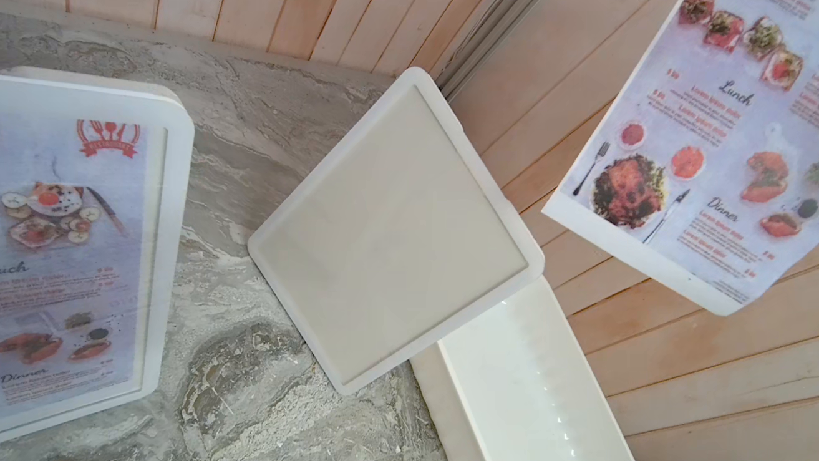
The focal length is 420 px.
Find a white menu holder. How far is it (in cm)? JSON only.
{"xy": [397, 245], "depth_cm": 32.3}
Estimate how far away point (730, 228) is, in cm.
23.9
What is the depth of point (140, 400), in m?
0.301
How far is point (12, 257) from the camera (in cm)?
17.1
